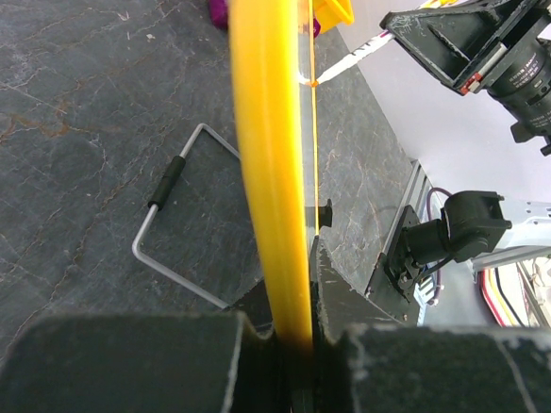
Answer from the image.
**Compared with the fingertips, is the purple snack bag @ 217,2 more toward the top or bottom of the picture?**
Top.

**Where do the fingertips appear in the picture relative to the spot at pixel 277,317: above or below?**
Above.

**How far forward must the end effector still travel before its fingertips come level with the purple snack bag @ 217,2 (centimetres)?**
~33.3 cm.

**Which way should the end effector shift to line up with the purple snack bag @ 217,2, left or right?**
Left.

